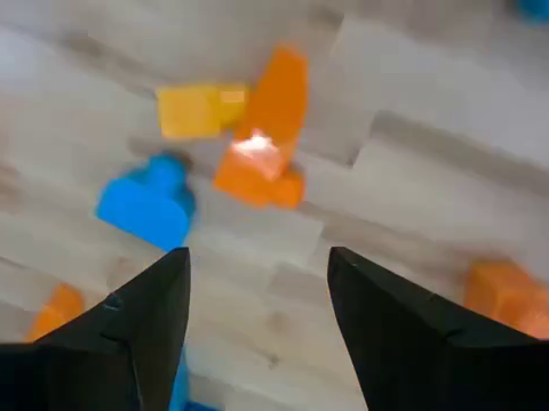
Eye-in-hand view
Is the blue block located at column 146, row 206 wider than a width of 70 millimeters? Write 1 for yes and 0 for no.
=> 0
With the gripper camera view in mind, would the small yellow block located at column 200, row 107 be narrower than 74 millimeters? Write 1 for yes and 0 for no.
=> 1
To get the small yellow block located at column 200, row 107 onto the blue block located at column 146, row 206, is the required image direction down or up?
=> down
